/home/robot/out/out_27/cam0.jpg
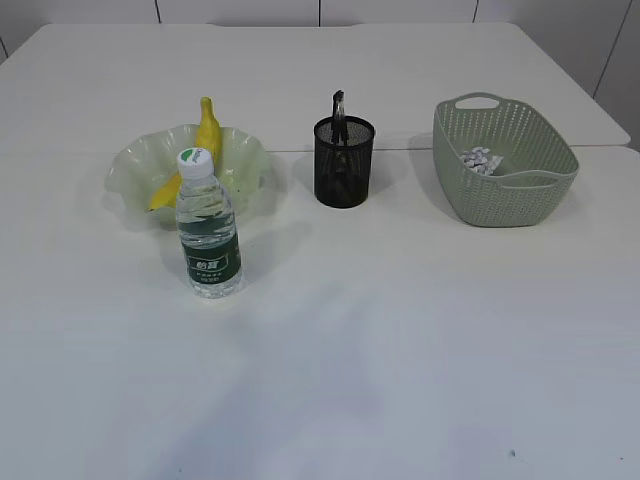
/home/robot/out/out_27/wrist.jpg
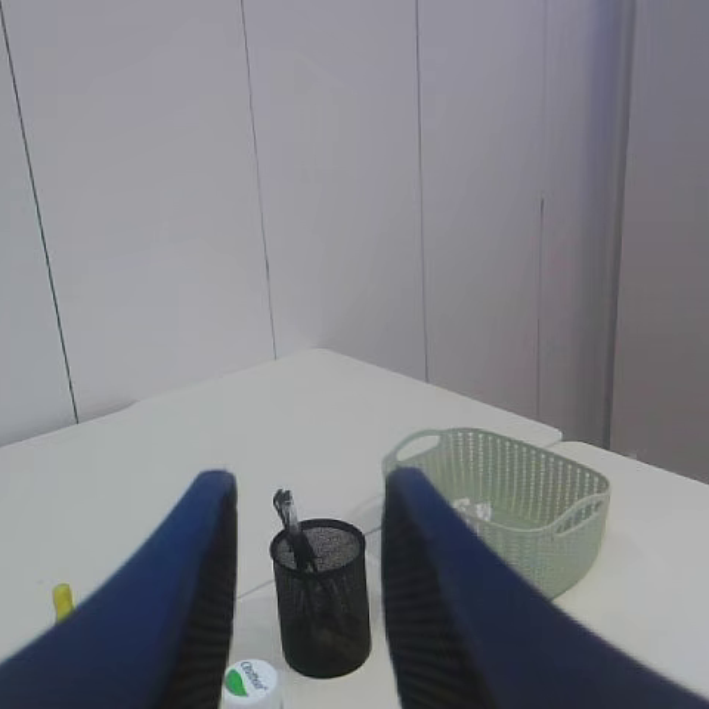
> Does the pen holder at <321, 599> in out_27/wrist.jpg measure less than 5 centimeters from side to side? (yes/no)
no
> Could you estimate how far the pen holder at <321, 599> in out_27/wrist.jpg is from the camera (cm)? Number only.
59.7
